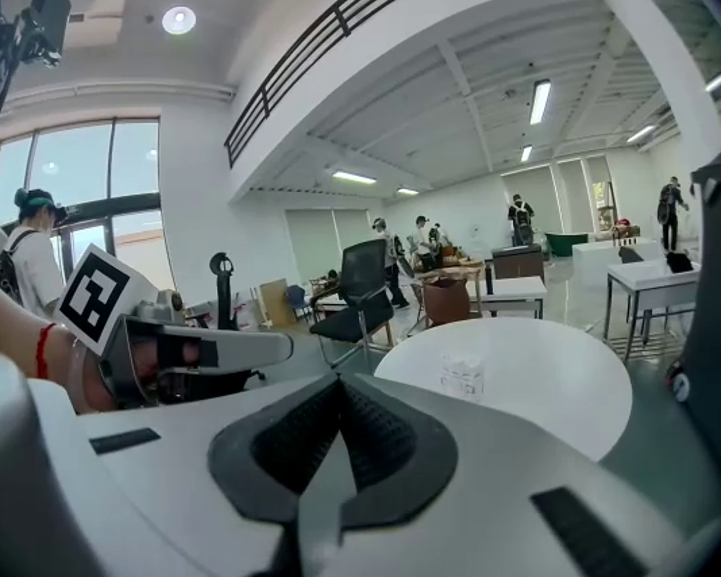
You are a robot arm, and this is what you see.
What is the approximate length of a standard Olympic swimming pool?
A standard Olympic swimming pool is 50 metres long.
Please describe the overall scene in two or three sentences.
The scene is a spacious, white-walled interior with a railed upper level, large windows on the left and long ceiling lights. Several people, some wearing backpacks, stand among the tables and chairs. A gripper with dark, textured jaws occupies the foreground, and a forearm is visible at the left.
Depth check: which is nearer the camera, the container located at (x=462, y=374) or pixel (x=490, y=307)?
container located at (x=462, y=374)
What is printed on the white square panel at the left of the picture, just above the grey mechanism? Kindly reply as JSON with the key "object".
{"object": "black-and-white square fiducial marker"}
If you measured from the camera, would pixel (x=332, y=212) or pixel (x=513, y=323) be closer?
pixel (x=513, y=323)
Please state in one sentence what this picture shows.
The picture shows a wide-angle view, taken from a gripper, of a bright white room with tables, chairs and several people.
